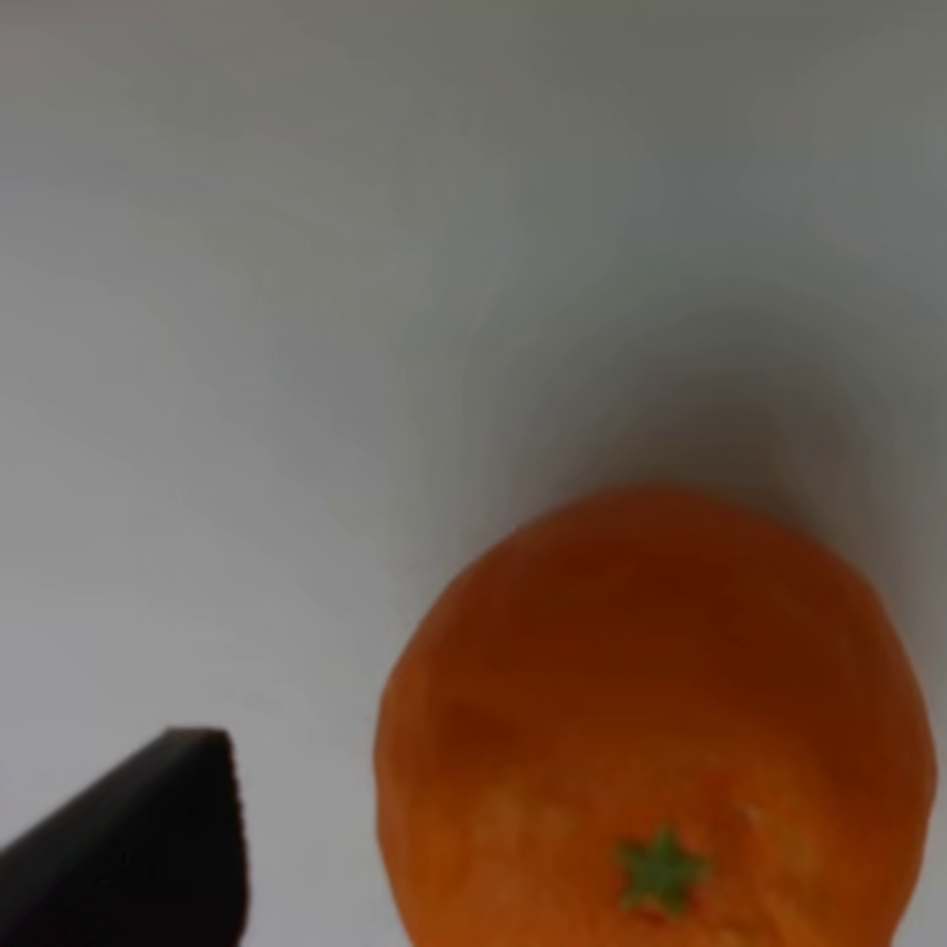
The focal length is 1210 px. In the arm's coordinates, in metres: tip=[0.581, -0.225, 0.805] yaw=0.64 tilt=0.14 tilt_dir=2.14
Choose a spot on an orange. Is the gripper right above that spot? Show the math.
Orange: at (750, 810)
Going straight down, the gripper lands at: (662, 517)
Error right in the image ≈ 0.008 m
Error up in the image ≈ -0.016 m
Image right, in the arm's axes = (cos(yaw), sin(yaw)) = (cos(0.64), sin(0.64)) = (0.802, 0.597)
Image up, in the arm's axes = (-sin(yaw), cos(yaw)) = (-0.597, 0.802)
Move = error right × image right + error up × image up = 0.008 × (0.802, 0.597) + (-0.016) × (-0.597, 0.802) = (0.016, -0.008) m
New position = tip + move = (0.581, -0.225) + (0.016, -0.008) = (0.597, -0.233) m
Length of the move = √(0.016² + (-0.008)²) = 0.018 m
Lined up (within 0.02 m)? 0.018 < 0.02, so yes
